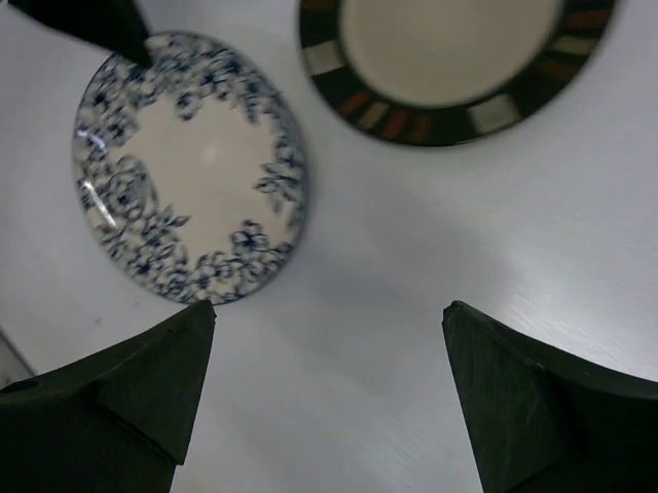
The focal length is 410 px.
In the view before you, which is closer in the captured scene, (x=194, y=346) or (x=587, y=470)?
(x=587, y=470)

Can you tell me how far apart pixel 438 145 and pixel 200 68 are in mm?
210

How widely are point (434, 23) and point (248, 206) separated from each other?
20.2 cm

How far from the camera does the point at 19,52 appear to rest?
1.467ft

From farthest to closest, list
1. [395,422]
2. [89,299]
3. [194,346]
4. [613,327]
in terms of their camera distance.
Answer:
[89,299] > [395,422] > [613,327] > [194,346]

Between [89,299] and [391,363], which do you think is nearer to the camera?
[391,363]

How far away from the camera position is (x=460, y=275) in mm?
288

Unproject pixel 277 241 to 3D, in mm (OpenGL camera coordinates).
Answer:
(-49, 8, -333)

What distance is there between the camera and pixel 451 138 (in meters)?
0.275

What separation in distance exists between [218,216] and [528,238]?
9.74 inches

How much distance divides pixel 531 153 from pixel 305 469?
0.291m

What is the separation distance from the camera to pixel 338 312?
315 mm

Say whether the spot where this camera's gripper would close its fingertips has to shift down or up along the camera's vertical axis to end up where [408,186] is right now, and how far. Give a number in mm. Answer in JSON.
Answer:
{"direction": "up", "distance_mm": 70}

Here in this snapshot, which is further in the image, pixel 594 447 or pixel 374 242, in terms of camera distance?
pixel 374 242

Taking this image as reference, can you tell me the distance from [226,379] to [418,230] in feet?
0.670

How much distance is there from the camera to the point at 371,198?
31.1 cm

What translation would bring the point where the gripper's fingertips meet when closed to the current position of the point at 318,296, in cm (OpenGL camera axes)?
(-1.2, -1.4, -17.3)

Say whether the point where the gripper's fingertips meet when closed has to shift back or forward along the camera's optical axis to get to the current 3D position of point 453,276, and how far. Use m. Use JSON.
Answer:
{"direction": "forward", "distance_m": 0.140}

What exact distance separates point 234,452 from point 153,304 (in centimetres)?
15.1

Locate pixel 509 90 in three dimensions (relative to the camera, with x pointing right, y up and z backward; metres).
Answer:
(0.117, 0.109, -0.272)

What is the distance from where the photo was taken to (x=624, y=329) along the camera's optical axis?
254 mm

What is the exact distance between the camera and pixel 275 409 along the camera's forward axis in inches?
12.95

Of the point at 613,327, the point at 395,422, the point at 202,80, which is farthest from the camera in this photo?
the point at 202,80

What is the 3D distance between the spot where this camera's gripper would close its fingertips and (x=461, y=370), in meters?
0.050

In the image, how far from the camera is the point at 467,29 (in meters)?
0.288

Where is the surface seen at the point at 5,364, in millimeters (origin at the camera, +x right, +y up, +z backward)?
(-352, -120, -425)

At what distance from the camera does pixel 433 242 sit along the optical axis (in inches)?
11.61
